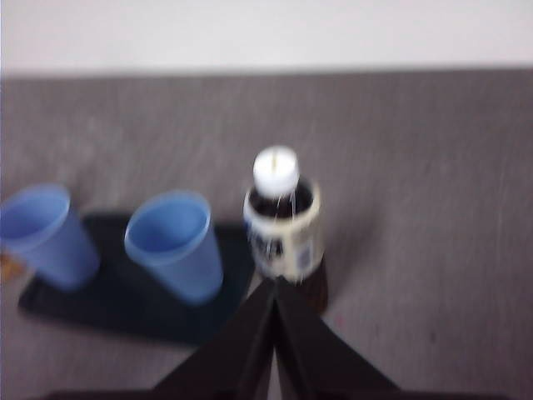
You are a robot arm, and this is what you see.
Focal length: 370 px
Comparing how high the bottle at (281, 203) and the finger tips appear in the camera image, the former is higher.
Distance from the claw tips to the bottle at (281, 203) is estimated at 16 cm.
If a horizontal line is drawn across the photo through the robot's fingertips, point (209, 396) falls below it.
